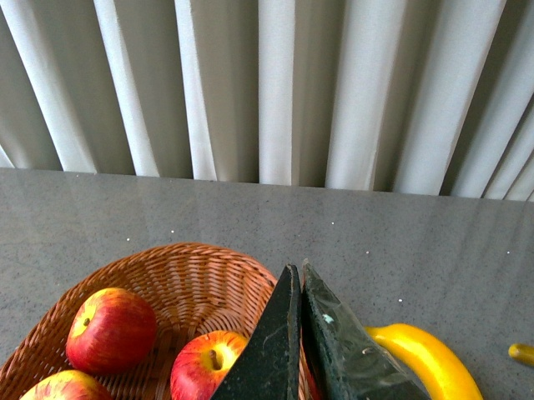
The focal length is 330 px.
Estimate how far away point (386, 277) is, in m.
0.452
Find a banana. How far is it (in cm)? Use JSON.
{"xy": [445, 378], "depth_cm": 29.6}
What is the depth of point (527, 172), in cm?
58.2
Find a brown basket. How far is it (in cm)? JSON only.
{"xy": [201, 287], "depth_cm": 39.1}
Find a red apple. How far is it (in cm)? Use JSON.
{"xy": [112, 335], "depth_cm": 27.8}
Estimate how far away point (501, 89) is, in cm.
51.8
